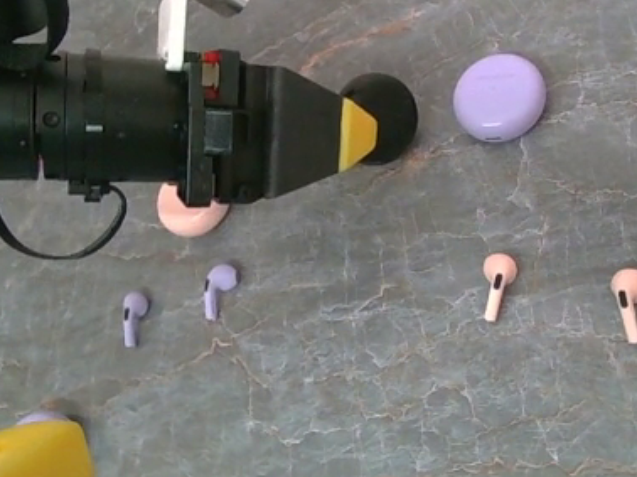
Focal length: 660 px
### distance camera the lavender charging case at (499, 98)
Answer in centimeters.
It's roughly 34.1 cm from the lens.

### How about the lavender charging case at (499, 98), does it exceed 2 cm across?
yes

